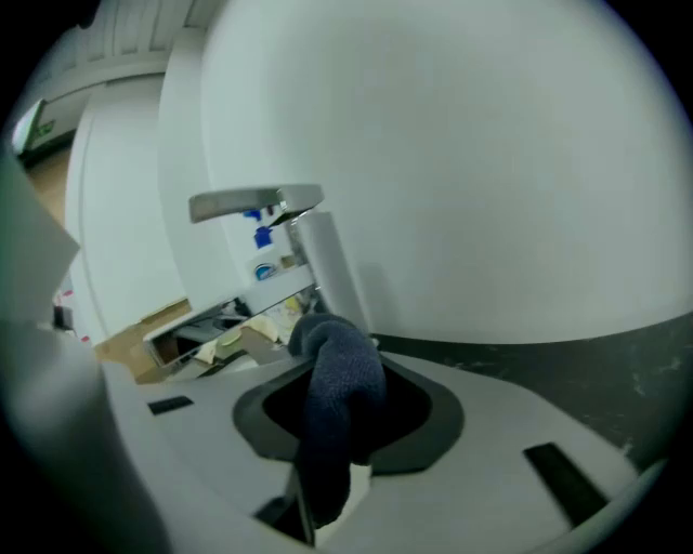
I want to know how far pixel (369, 182) is from the camera. I need it in mm. Leave out the unit.
=> 149
How long would a straight line from pixel (287, 207) to pixel (455, 200) be (mm)? Leave out the unit.
=> 128
camera to pixel (364, 141) distance pls
I need it in mm. Leave out the unit.
=> 130
